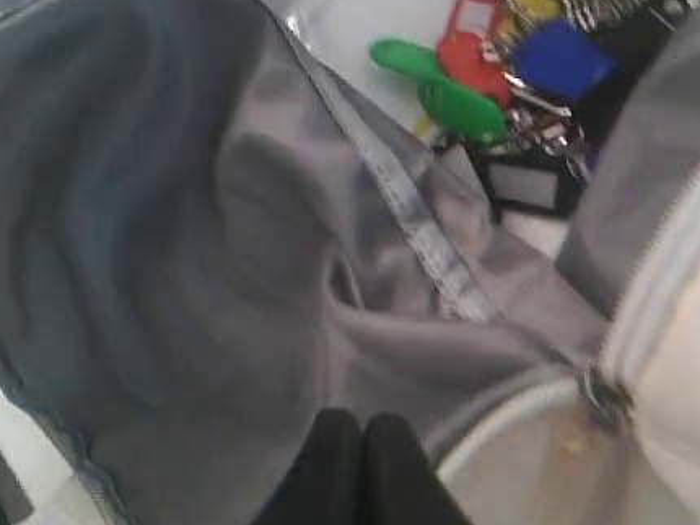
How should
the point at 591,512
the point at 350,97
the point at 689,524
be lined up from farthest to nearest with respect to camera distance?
1. the point at 350,97
2. the point at 591,512
3. the point at 689,524

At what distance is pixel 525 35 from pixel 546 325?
5.55 inches

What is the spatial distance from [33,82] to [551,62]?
20.7 cm

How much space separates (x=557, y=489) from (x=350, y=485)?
0.18m

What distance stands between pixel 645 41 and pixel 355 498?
0.28 m

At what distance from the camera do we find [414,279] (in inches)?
11.31

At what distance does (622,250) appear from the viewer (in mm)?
276

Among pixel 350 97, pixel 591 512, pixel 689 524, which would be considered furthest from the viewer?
pixel 350 97

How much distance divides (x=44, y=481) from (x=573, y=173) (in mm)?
286

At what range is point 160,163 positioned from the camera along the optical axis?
34.2 cm

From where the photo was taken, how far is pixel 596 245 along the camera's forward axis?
28.4 cm

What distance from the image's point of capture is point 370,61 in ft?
1.26

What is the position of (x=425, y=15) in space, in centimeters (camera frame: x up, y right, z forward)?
(11.8, 3.6, 38.3)

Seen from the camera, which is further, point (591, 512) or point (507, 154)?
point (507, 154)

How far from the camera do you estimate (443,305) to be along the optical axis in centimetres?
27.8

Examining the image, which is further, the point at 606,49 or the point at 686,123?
the point at 606,49

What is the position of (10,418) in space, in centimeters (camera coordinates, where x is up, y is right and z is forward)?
(-7.8, -17.1, 41.1)

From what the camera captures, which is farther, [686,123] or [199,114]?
[199,114]

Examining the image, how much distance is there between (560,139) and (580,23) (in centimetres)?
5.4

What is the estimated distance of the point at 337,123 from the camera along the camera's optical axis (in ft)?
1.01

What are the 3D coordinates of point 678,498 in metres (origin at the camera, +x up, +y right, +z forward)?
(-0.052, 0.073, 0.179)

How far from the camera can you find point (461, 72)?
342 millimetres

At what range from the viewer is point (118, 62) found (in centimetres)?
32.3
